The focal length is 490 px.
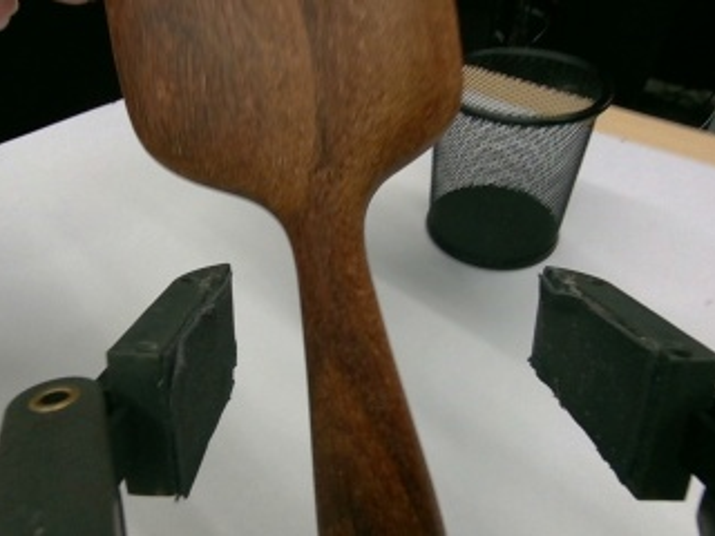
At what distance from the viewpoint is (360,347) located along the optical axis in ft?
0.362

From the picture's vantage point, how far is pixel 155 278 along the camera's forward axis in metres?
0.289

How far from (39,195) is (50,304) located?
0.128 m

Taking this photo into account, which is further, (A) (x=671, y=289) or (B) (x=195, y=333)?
(A) (x=671, y=289)

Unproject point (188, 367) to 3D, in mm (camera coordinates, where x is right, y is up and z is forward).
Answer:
(-26, -15, 73)

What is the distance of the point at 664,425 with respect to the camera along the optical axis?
71 millimetres

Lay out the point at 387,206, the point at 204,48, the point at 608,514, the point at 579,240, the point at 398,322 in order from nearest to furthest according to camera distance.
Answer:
the point at 204,48 → the point at 608,514 → the point at 398,322 → the point at 579,240 → the point at 387,206

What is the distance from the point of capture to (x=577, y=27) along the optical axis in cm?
171.2

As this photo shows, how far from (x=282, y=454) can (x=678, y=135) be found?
1.401 ft

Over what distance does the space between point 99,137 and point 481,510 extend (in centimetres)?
41.6

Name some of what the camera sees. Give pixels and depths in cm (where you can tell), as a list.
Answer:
- handle (356,369): 10.9 cm
- mesh cup (519,157)

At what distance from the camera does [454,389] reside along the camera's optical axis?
22.9 cm

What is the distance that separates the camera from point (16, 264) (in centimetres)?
30.0

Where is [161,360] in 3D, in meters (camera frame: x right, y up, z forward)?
(-0.026, -0.013, 0.065)

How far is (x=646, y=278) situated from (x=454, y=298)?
0.367 feet

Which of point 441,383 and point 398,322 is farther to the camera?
point 398,322

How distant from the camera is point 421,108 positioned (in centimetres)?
11.8

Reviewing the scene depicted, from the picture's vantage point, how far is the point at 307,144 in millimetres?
113
